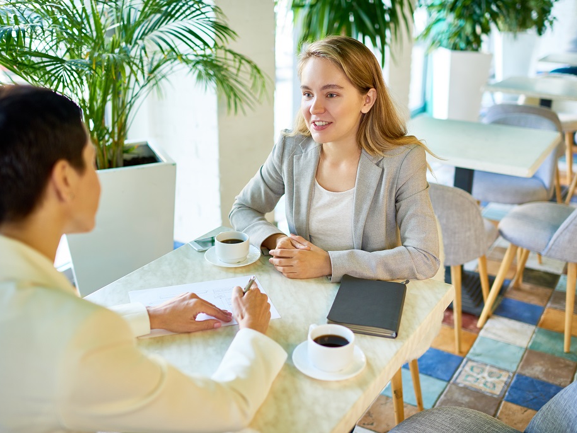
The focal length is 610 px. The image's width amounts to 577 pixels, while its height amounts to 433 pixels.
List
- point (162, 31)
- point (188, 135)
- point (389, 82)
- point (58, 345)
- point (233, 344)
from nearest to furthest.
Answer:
point (58, 345), point (233, 344), point (162, 31), point (188, 135), point (389, 82)

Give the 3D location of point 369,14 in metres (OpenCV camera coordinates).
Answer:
(0.45, -1.13, 3.41)

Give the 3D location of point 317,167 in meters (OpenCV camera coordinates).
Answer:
(0.09, -0.15, 1.81)

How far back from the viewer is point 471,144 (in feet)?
9.64

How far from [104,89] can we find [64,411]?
5.62 feet

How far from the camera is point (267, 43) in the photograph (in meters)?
3.27

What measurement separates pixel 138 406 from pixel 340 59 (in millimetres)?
1149

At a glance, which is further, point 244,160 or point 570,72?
point 570,72

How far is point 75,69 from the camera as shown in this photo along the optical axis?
2089 millimetres

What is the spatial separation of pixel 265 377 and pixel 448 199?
152 centimetres

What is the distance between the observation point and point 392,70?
488cm

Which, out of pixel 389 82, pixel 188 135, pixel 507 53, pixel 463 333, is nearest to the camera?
pixel 463 333

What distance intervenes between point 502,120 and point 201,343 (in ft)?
9.12

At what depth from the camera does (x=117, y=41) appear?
88.7 inches

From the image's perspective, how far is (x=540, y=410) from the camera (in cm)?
133

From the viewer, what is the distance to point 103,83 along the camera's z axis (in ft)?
7.48

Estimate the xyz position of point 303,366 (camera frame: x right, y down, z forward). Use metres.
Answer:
(0.03, 0.28, 1.15)

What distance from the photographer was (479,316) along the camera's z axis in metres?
2.90

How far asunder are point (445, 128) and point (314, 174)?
1675mm

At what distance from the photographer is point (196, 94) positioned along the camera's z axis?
313 cm

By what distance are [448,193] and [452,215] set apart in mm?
106

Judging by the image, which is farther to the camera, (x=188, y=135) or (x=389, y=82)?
(x=389, y=82)
